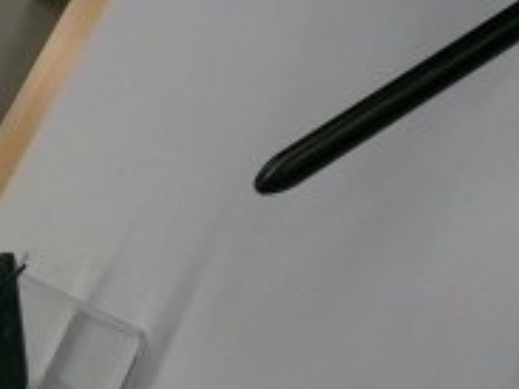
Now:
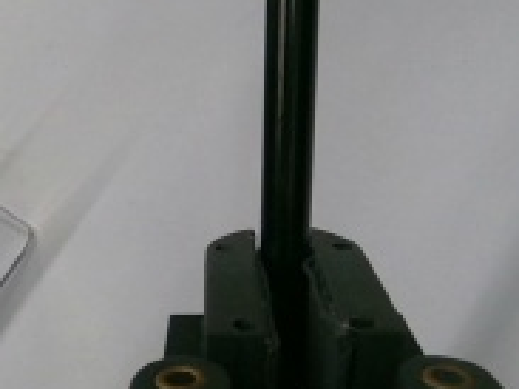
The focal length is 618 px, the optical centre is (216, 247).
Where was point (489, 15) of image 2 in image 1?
[498, 95]
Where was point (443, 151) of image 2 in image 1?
[483, 216]
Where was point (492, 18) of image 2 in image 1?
[501, 97]
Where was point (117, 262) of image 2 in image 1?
[222, 349]
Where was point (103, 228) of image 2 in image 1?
[203, 322]
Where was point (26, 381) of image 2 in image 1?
out of view
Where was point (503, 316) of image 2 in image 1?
out of view
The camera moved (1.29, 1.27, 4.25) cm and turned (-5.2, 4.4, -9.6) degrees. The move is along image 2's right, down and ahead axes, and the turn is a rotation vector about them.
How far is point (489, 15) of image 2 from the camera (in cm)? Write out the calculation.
Match in image 1: (498, 95)
Lens distortion: small
Corrected for the turn = (498, 95) rotated by (5.2, -4.4, 9.6) degrees = (474, 86)
Disparity in y = 86 - 15 = 71 px
Pixels from centre = 86 - 247 = -161 px
Depth = (focal length · move down - pixels from centre · move ahead) / disparity = (618 · 1.27 - (-161) · 4.25) / 71 = (784.86 - (-684.25)) / 71 = 1469.11 / 71 = 20.7 cm
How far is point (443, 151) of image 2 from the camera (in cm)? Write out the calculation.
Match in image 1: (483, 216)
Lens distortion: small
Corrected for the turn = (483, 216) rotated by (5.2, -4.4, 9.6) degrees = (436, 202)
Disparity in y = 202 - 151 = 51 px
Pixels from centre = 202 - 247 = -45 px
Depth = (focal length · move down - pixels from centre · move ahead) / disparity = (618 · 1.27 - (-45) · 4.25) / 51 = (784.86 - (-191.25)) / 51 = 976.11 / 51 = 19.1 cm
